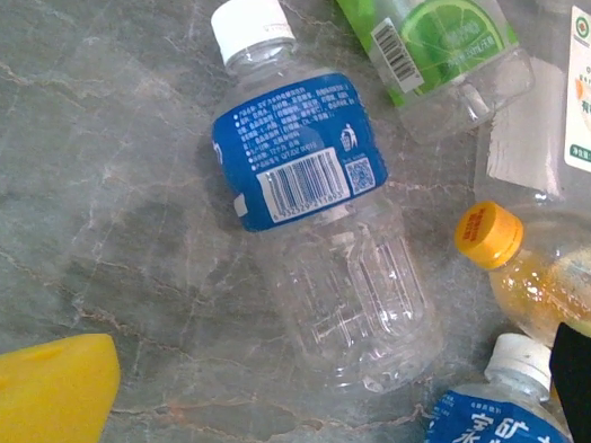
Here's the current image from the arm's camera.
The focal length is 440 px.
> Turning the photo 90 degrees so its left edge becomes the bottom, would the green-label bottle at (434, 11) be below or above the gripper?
Above
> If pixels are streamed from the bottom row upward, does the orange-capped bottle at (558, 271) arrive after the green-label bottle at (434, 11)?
No
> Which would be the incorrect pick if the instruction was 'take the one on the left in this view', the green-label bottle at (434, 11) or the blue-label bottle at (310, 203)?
The green-label bottle
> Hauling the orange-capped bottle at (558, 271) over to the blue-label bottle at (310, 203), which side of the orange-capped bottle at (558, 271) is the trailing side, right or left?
Right
